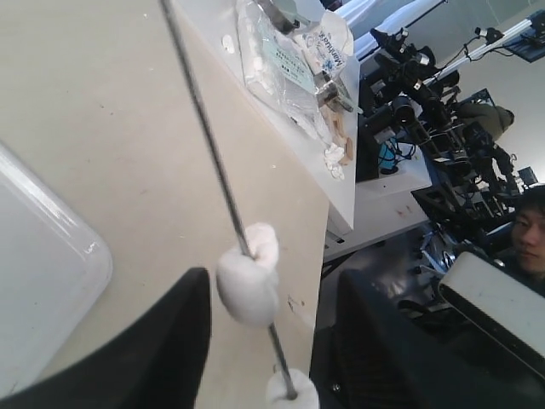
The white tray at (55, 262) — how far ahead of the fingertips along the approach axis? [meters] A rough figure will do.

0.17

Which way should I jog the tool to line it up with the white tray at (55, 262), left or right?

left

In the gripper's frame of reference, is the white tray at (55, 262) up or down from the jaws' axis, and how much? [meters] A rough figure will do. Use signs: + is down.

0.09

